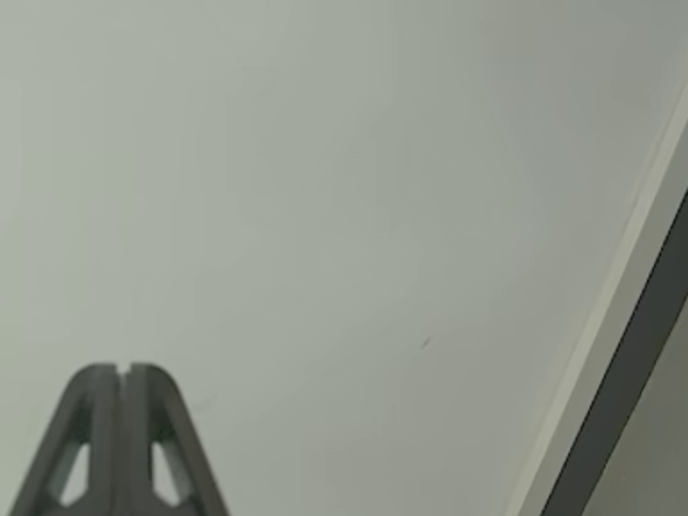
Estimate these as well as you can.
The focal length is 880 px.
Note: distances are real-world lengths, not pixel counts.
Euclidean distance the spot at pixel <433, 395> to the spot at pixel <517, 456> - 111 mm
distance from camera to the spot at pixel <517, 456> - 791 mm
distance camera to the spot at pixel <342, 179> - 626 mm
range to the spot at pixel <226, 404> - 688 mm
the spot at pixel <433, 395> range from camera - 735 mm
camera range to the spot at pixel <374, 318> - 687 mm
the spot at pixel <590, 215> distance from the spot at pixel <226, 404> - 302 mm
